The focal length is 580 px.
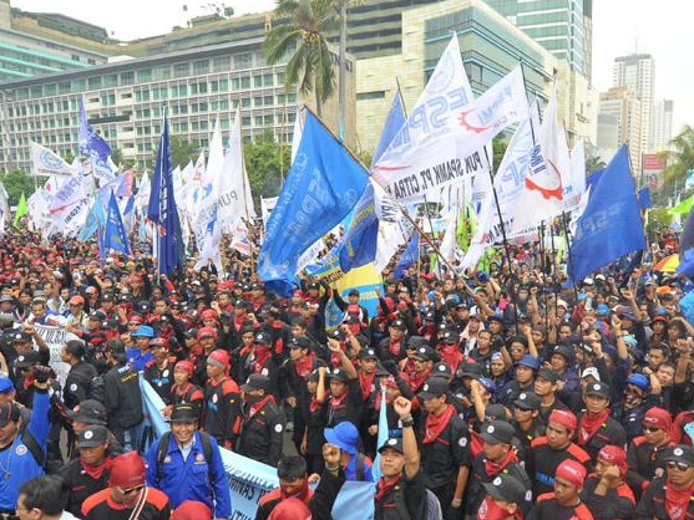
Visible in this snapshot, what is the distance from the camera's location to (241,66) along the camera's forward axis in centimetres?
7819

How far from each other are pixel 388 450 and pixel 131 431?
406cm

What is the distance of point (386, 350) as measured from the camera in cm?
834

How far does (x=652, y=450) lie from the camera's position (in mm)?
4933

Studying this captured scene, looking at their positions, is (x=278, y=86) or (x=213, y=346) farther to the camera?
(x=278, y=86)

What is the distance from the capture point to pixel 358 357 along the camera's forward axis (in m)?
6.77

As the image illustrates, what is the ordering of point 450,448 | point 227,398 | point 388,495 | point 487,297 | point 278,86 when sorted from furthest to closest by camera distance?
point 278,86 → point 487,297 → point 227,398 → point 450,448 → point 388,495

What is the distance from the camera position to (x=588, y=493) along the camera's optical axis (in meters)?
4.37

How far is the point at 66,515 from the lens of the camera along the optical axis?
11.9 feet

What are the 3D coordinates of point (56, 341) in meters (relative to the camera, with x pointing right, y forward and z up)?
(-4.22, 8.42, -1.19)

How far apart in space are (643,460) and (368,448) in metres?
3.03

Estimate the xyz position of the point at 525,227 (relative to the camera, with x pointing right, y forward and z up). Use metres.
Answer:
(2.42, 7.79, 0.45)

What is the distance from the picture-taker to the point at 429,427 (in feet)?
17.3

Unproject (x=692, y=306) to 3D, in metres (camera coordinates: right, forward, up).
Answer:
(4.29, 7.12, -0.58)

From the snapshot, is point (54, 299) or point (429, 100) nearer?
point (429, 100)

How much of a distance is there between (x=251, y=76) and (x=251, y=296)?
235 feet

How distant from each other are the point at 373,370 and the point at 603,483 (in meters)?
2.80

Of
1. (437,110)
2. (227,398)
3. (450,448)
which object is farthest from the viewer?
(437,110)

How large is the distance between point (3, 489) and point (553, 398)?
4.87 meters

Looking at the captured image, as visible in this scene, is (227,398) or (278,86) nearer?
(227,398)

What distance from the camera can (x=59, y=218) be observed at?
18824 mm

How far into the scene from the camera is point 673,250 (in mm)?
17717

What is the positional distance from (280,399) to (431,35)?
249ft
